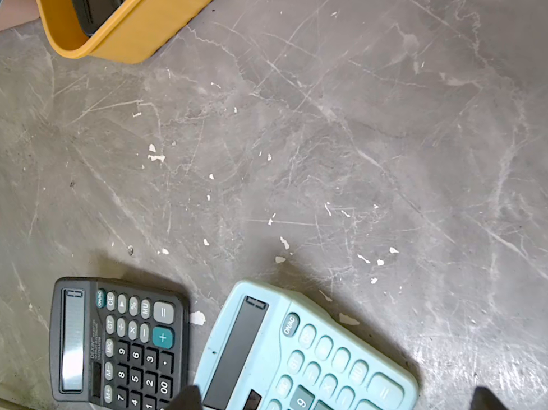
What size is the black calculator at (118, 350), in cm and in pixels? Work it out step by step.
Real size ≈ 12.1 cm
Edge pixels: (112, 408), (126, 281)
Size in pixels = √((126 - 112)² + (408 - 281)²) = 128 px
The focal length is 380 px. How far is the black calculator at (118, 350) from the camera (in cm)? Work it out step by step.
Depth = focal length × real size / size in pixels = 380 × 12.1 / 128 = 35.9 cm
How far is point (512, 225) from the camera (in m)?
0.237
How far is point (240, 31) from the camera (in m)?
0.330
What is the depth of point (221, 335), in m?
0.285
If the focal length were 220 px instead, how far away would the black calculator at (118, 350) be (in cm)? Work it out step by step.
Depth = focal length × real size / size in pixels = 220 × 12.1 / 128 = 20.8 cm
